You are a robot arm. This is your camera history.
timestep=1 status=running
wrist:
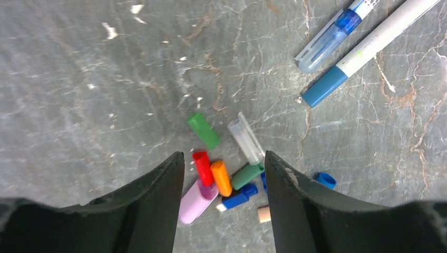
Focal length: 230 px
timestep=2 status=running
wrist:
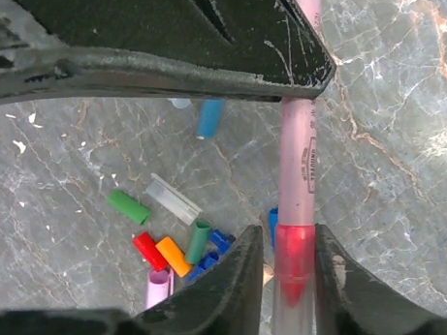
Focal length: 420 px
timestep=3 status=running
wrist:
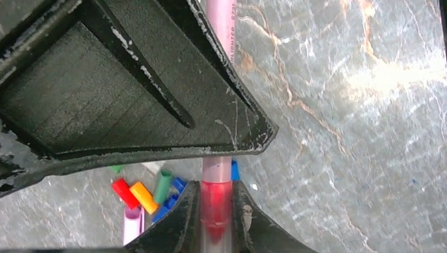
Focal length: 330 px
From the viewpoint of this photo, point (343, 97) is 25 centimeters away.
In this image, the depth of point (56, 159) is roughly 8 centimeters.
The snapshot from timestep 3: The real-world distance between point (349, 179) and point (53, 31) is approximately 25 centimeters.
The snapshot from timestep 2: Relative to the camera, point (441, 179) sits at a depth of 25 centimeters.
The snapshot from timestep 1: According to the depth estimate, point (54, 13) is 15 centimeters from the camera.
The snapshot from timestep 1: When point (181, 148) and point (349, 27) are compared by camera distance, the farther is point (181, 148).
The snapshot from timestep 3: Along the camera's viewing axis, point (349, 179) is 27 centimeters out.
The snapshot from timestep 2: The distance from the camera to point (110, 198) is 32 centimeters.
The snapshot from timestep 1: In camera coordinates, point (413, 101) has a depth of 16 centimeters.
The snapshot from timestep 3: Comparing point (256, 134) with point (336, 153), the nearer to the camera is point (256, 134).
